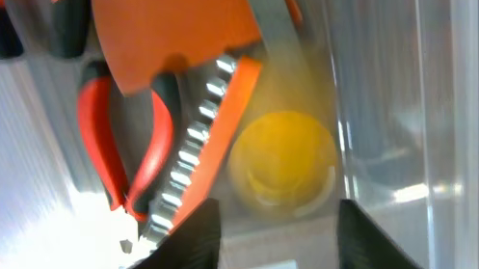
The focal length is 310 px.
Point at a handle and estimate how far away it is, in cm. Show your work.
Pixel: (93, 100)
Endpoints: (89, 63), (112, 209)
Size in pixels = sqrt((112 - 89)**2 + (209 - 63)**2) = 148 px
True size ~ 8.0 cm
Distance from the camera = focal length * true size / size in pixels = 310 * 8.0 / 148 = 16.8 cm
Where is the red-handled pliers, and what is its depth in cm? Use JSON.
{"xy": [133, 197], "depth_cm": 16.5}
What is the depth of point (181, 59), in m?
0.156
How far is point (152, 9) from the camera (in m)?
0.148
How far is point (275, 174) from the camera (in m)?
0.181
